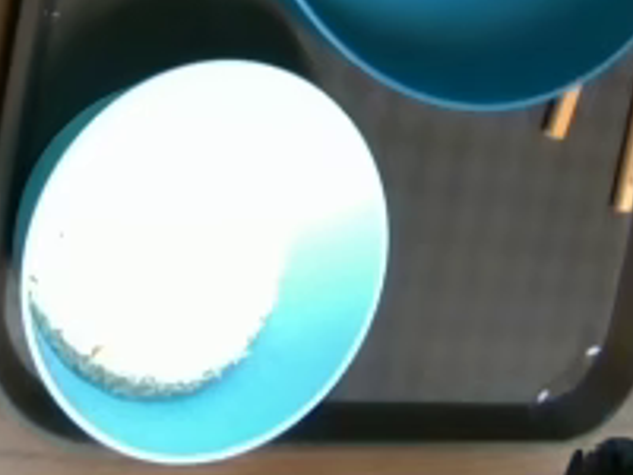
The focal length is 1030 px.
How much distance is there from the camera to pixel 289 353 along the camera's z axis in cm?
34.4

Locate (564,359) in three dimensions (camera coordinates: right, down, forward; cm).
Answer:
(10.0, 4.9, 46.1)

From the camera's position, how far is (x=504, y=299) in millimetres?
434

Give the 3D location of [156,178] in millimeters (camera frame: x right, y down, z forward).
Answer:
(-50, -18, 317)

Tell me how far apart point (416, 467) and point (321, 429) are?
0.057 meters

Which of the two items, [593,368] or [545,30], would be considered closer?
[545,30]

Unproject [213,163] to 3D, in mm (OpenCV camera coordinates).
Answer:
(-33, -23, 322)

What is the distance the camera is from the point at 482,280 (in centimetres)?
42.4

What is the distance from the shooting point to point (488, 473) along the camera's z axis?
45.2cm

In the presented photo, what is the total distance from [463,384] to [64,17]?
0.729ft

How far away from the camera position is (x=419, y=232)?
401 mm

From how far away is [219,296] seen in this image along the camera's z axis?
0.342 meters

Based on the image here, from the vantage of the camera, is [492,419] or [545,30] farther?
[492,419]

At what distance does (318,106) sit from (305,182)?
0.095 feet

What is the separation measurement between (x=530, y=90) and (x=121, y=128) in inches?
5.61

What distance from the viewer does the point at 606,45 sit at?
36.8 cm

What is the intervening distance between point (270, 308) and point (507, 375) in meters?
0.136

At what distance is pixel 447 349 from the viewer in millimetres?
423

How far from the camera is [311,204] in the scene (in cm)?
33.1

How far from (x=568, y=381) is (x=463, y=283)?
78mm
